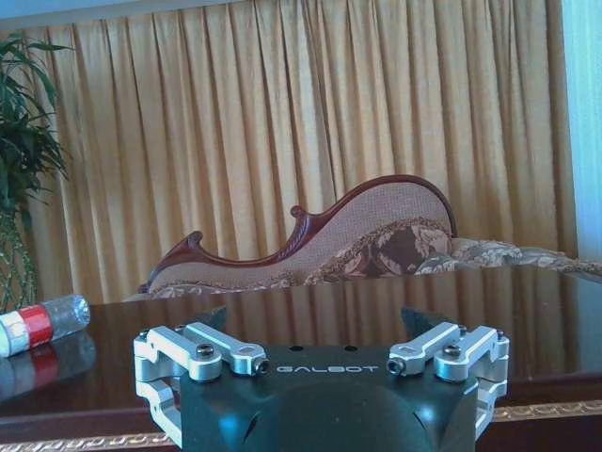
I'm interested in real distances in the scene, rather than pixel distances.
### How far are pixel (x=253, y=130) and pixel (x=409, y=64) from each other?
The 3D distance between pixel (x=253, y=130) and pixel (x=409, y=64) comes to 1.12 meters.

### Which is the far one, pixel (x=409, y=64) or pixel (x=62, y=335)?
Of the pair pixel (x=409, y=64) and pixel (x=62, y=335), the one farther out is pixel (x=409, y=64).

### i need the depth for pixel (x=231, y=250)
The estimated depth of pixel (x=231, y=250) from the camera is 2.52 meters.

### What's the distance from my viewpoint to pixel (x=483, y=160)?
In this image, the depth of pixel (x=483, y=160) is roughly 2.41 meters.

### How much distance separates the camera from pixel (x=77, y=96)?
From where the picture was taken, pixel (x=77, y=96) is about 2.47 meters away.

### Along the viewing direction, how far away is pixel (x=253, y=130)?
Pixel (x=253, y=130) has a depth from the camera of 2.44 meters.

### What's the depth to pixel (x=499, y=169)?
Pixel (x=499, y=169) sits 2.37 meters from the camera.

